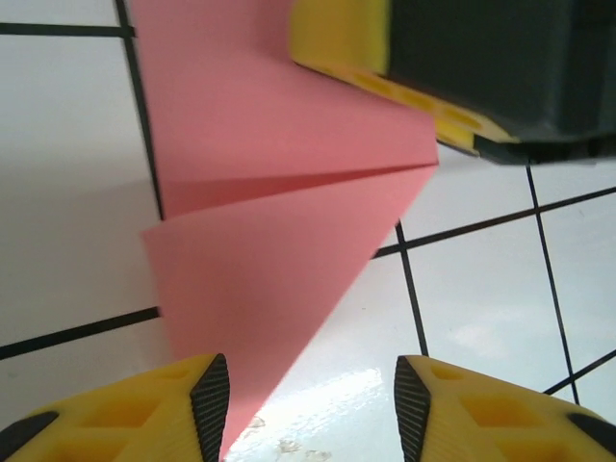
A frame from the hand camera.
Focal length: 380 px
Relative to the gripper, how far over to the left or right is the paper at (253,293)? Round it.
Approximately 0.02 metres to the left.
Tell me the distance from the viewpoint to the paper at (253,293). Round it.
Depth: 0.13 metres.
